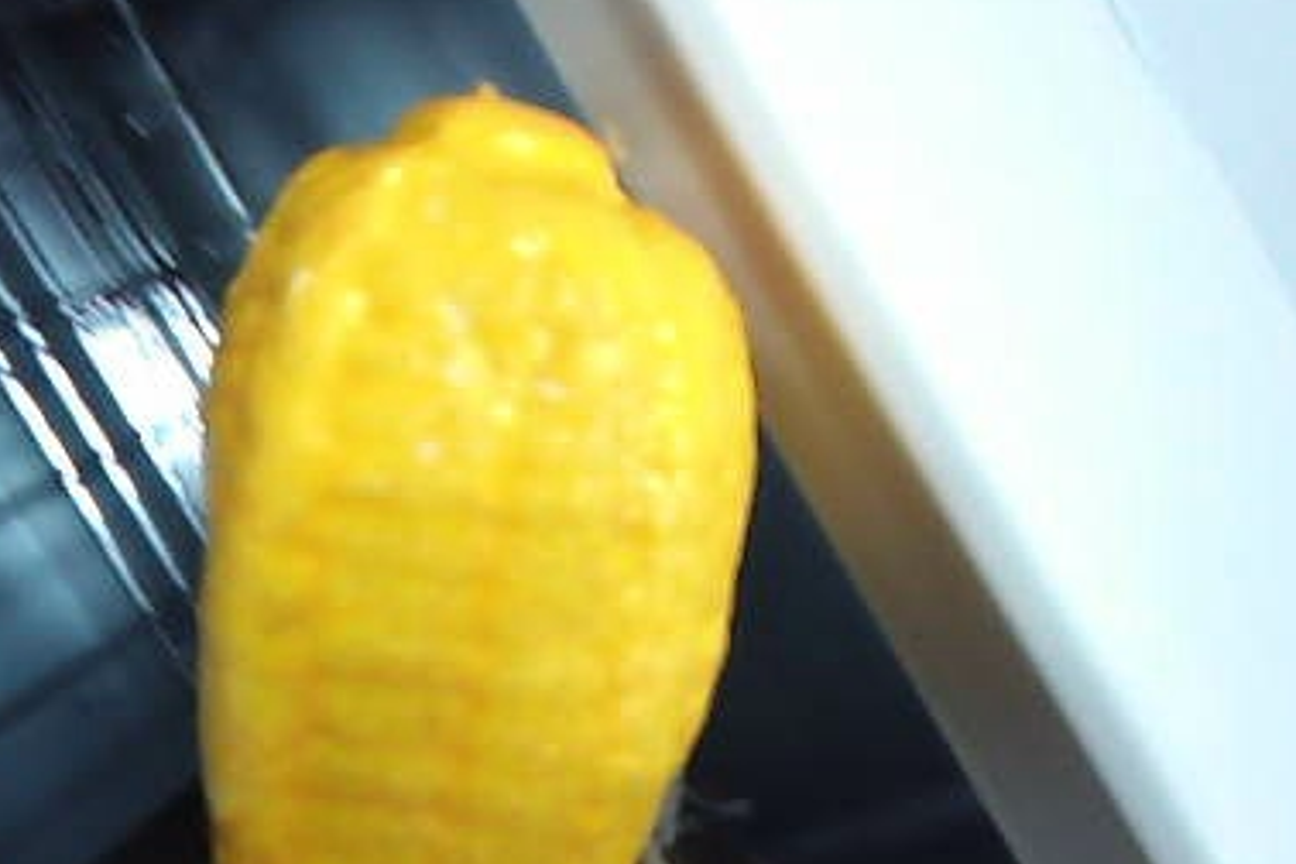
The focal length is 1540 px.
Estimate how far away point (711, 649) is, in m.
0.103
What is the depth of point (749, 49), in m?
0.112
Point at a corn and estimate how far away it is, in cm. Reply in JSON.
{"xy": [481, 389], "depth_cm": 9.3}
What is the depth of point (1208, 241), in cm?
24.0
